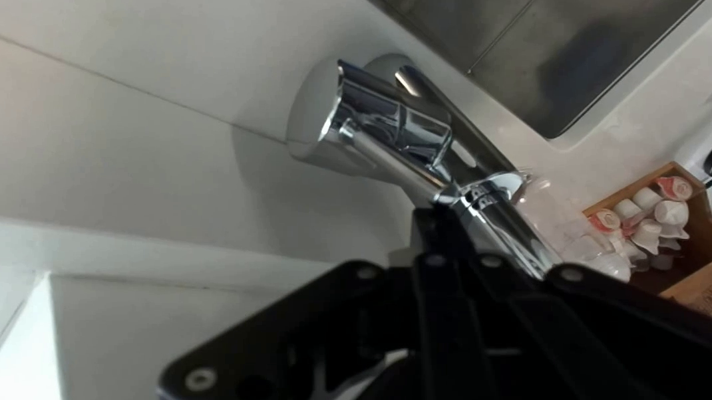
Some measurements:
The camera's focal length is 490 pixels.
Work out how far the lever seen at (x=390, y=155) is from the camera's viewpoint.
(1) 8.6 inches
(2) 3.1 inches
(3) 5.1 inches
1

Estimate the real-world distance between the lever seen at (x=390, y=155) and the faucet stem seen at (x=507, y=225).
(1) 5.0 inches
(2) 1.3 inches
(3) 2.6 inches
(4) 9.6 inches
3

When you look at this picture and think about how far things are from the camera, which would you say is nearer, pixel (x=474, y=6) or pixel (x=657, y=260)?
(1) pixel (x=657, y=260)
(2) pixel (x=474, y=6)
2

